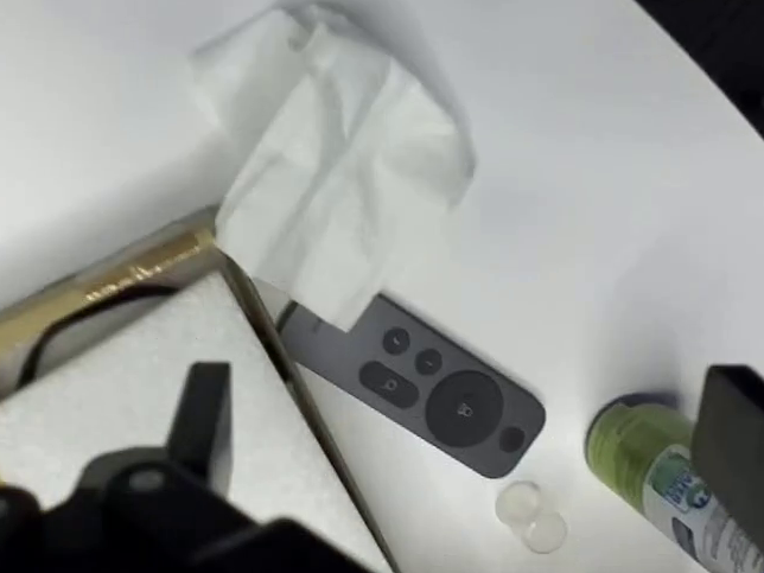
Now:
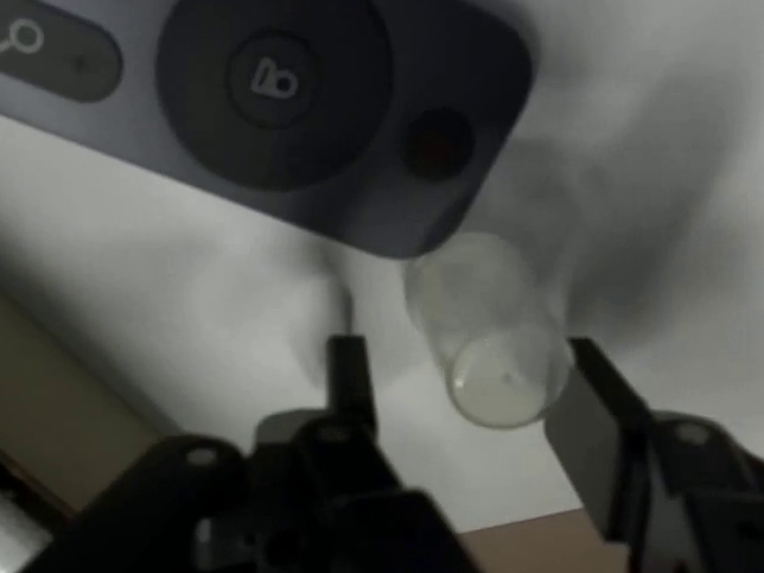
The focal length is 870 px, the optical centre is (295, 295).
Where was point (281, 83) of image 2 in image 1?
[467, 411]
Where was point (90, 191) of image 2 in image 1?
[387, 438]
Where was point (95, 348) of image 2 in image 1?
[368, 501]
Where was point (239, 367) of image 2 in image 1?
[419, 517]
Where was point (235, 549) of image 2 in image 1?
on the gripper
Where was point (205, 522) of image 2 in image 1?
on the gripper
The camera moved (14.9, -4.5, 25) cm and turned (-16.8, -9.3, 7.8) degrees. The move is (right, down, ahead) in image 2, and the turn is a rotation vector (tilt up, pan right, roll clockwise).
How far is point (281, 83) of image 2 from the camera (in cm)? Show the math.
In image 1: (467, 411)
Lens distortion: small
Corrected for the turn = (467, 411) rotated by (16.8, 9.3, -7.8) degrees = (620, 117)
Shift in x = 620 - 281 = 339 px
Pixels from centre = 620 - 295 = 325 px
Depth = (focal length × move right - pixels from centre × move ahead) / shift = (870 × 14.9 - 325 × 25) / 339 = (12963 - 8125) / 339 = 4838 / 339 = 14.3 cm
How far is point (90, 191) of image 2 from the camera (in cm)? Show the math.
In image 1: (387, 438)
Lens distortion: small
Corrected for the turn = (387, 438) rotated by (16.8, 9.3, -7.8) degrees = (535, 157)
Shift in x = 535 - 90 = 445 px
Pixels from centre = 535 - 295 = 240 px
Depth = (focal length × move right - pixels from centre × move ahead) / shift = (870 × 14.9 - 240 × 25) / 445 = (12963 - 6000) / 445 = 6963 / 445 = 15.6 cm
